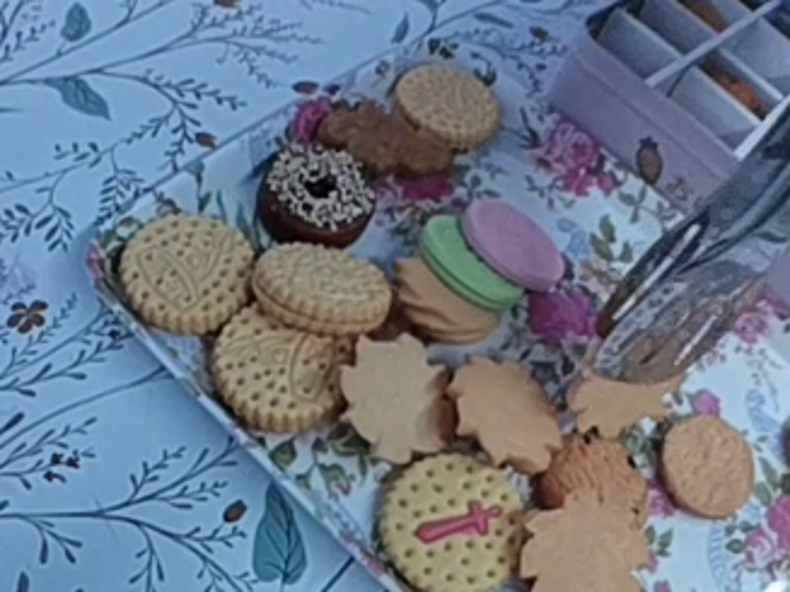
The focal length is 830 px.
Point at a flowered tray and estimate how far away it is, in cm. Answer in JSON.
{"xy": [730, 588], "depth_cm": 26.9}
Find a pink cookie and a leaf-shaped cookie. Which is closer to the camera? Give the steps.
Pink cookie: pixel (506, 238), depth ≈ 30.2 cm
Leaf-shaped cookie: pixel (397, 402), depth ≈ 26.3 cm
Comparison: 26.3 < 30.2
Answer: leaf-shaped cookie
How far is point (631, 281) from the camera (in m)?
0.24
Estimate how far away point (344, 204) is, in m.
0.30
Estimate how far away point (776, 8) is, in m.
0.38
